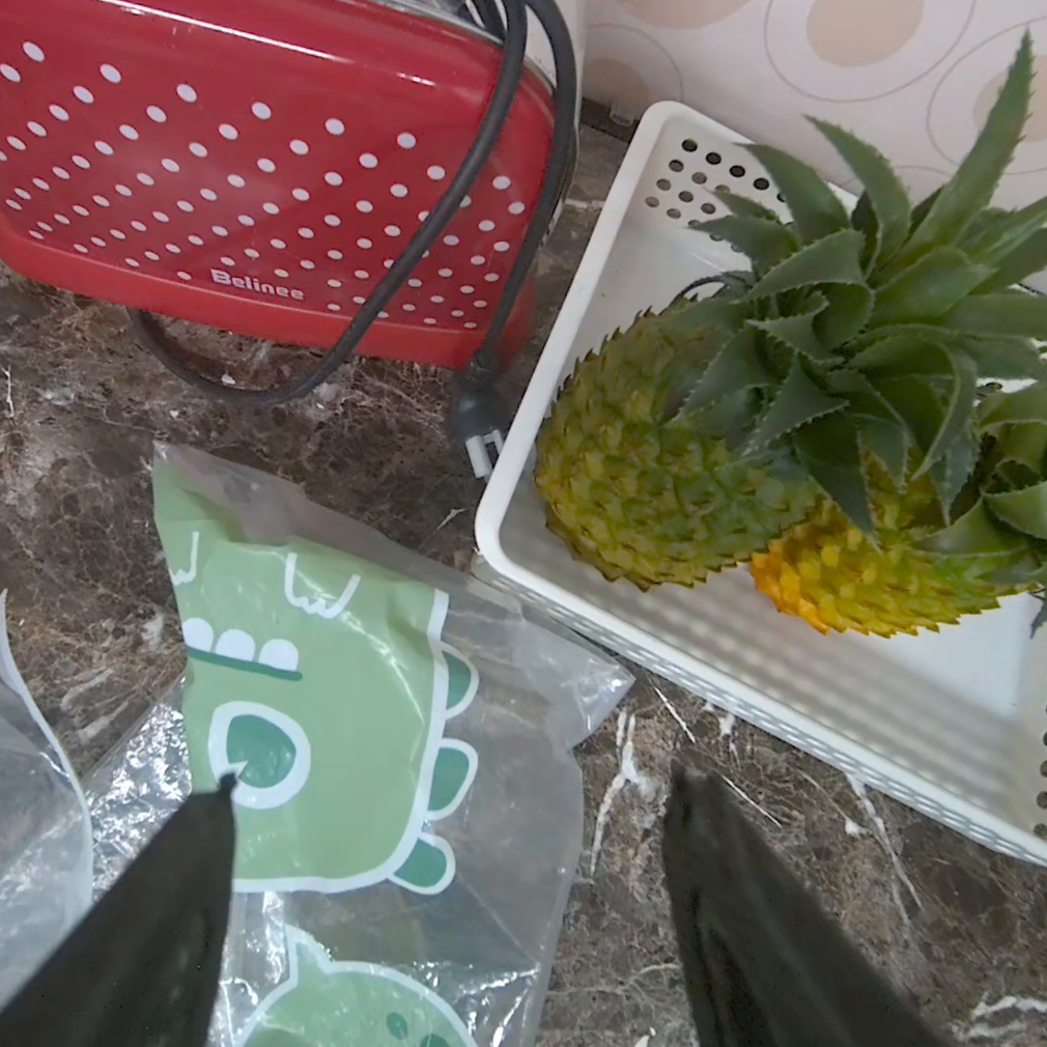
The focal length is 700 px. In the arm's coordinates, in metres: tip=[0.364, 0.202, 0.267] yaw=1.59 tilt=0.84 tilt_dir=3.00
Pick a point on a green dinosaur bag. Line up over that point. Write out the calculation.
Green dinosaur bag: at (321, 673)
Spot straight below the gripper: (371, 756)
Error right in the picture ≈ -0.018 m
Error up in the picture ≈ 0.026 m
Picture right, in the arm's axes = (cos(yaw), sin(yaw)) = (cos(1.59), sin(1.59)) = (-0.019, 1.000)
Picture up, in the arm's axes = (-sin(yaw), cos(yaw)) = (-1.000, -0.019)
Move = error right × picture right + error up × picture up = -0.018 × (-0.019, 1.000) + 0.026 × (-1.000, -0.019) = (-0.026, -0.018) m
New position = tip + move = (0.364, 0.202) + (-0.026, -0.018) = (0.338, 0.184) m
Length of the move = √((-0.026)² + (-0.018)²) = 0.032 m
Already lined up (within 0.02 m)? 0.032 ≥ 0.02, so no
